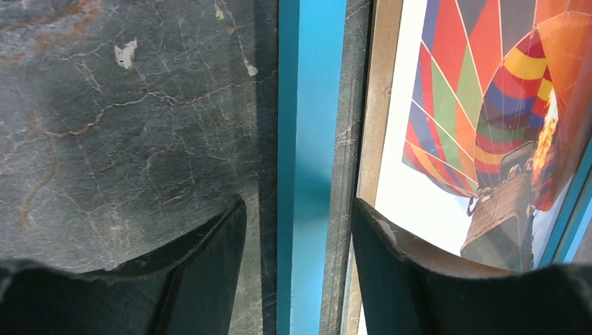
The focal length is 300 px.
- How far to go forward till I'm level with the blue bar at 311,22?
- Around 3.6 centimetres to go.
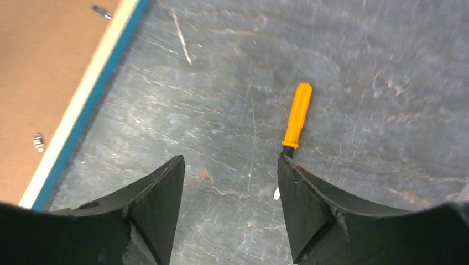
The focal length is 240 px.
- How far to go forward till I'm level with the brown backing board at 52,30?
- Around 18.9 centimetres to go.
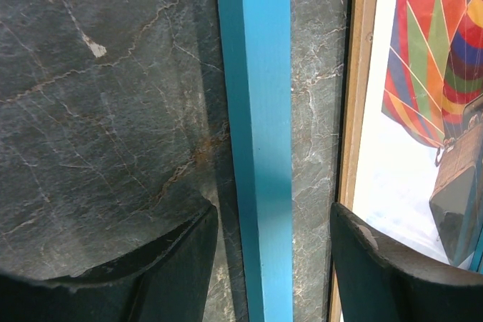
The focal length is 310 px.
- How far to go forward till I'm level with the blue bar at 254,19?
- Around 3.5 centimetres to go.
